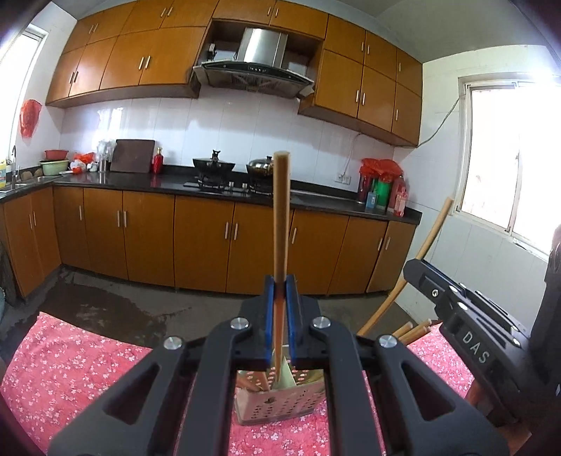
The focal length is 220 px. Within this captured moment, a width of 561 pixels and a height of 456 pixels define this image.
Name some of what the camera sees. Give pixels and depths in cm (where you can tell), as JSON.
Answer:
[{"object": "wooden chopstick", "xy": [281, 210], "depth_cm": 9.2}, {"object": "perforated metal utensil holder", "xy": [280, 407], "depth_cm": 21.9}, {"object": "dark kitchen counter", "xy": [168, 182]}, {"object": "pink floral cloth", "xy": [88, 372]}]

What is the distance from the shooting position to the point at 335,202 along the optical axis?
173.4cm

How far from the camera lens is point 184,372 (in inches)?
2.28

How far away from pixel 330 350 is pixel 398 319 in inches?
76.26

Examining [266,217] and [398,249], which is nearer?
[266,217]

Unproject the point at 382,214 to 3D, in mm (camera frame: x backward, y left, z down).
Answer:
(-1615, -843, -119)

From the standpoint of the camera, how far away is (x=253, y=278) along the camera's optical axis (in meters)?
1.49

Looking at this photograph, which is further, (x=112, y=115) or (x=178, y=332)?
(x=112, y=115)

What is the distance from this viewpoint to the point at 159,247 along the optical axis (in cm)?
127.3

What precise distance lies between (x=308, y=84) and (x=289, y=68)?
20.98 inches

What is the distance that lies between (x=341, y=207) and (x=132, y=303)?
1670 millimetres

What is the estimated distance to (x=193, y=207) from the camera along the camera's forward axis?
1246mm

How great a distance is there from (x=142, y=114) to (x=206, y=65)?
32.20 inches

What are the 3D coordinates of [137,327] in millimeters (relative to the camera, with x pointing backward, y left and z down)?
(-998, 856, 598)

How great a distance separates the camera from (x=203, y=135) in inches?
63.90

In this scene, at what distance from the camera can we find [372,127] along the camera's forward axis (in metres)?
1.59

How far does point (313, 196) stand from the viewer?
1748mm

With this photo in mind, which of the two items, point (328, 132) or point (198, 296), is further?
point (328, 132)
